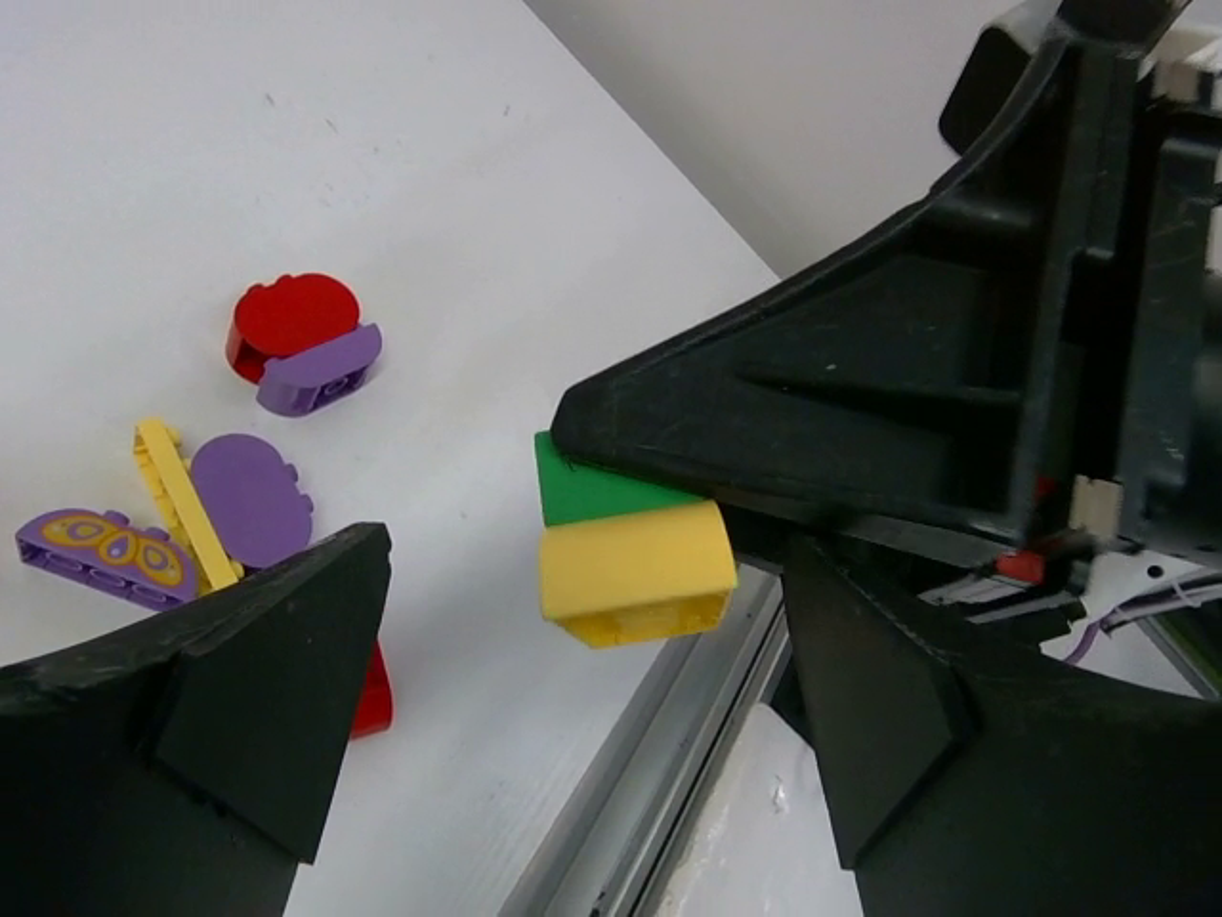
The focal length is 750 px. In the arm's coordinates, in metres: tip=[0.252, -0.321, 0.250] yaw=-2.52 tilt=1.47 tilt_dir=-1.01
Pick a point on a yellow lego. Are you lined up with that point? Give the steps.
Yellow lego: pixel (634, 577)
Where the gripper would land, going straight down: (580, 549)
Gap right in the picture ≈ 0.003 m
Gap up in the picture ≈ -0.012 m
Picture right, in the arm's axes = (cos(yaw), sin(yaw)) = (cos(-2.52), sin(-2.52)) = (-0.813, -0.582)
Picture up, in the arm's axes = (-sin(yaw), cos(yaw)) = (0.582, -0.813)
Move = gap right × picture right + gap up × picture up = 0.003 × (-0.813, -0.582) + (-0.012) × (0.582, -0.813) = (-0.009, 0.008) m
Goal = tip + move = (0.252, -0.321) + (-0.009, 0.008) = (0.243, -0.313) m
Length of the move = √((-0.009)² + 0.008²) = 0.012 m
Lined up (within 0.02 m)? 0.012 < 0.02, so yes
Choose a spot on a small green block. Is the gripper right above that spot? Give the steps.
Small green block: pixel (575, 491)
Where the gripper would land, going straight down: (580, 549)
Gap right in the picture ≈ -0.007 m
Gap up in the picture ≈ 0.005 m
Picture right, in the arm's axes = (cos(yaw), sin(yaw)) = (cos(-2.52), sin(-2.52)) = (-0.813, -0.582)
Picture up, in the arm's axes = (-sin(yaw), cos(yaw)) = (0.582, -0.813)
Move = gap right × picture right + gap up × picture up = -0.007 × (-0.813, -0.582) + 0.005 × (0.582, -0.813) = (0.009, 0.000) m
Goal = tip + move = (0.252, -0.321) + (0.009, 0.000) = (0.261, -0.321) m
Length of the move = √(0.009² + 0.000²) = 0.009 m
Lined up (within 0.02 m)? 0.009 < 0.02, so yes
